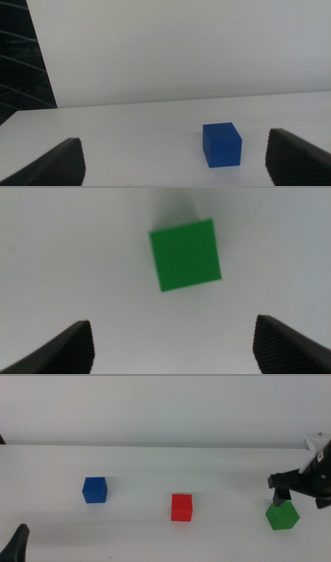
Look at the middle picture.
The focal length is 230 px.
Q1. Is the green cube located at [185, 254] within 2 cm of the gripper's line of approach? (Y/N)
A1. N

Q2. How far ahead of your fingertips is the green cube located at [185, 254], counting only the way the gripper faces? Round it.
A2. around 0.07 m

